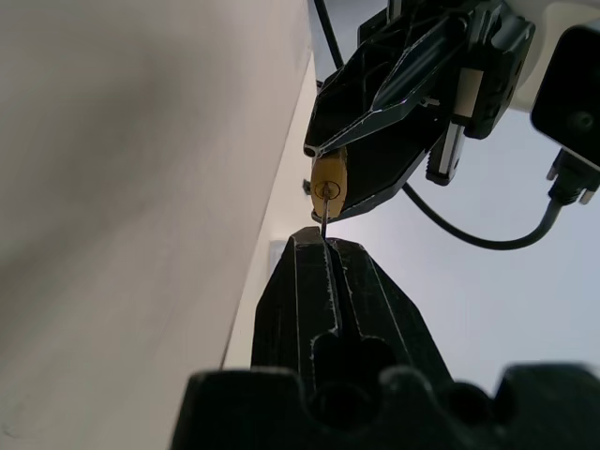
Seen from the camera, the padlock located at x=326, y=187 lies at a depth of 10.3 cm.
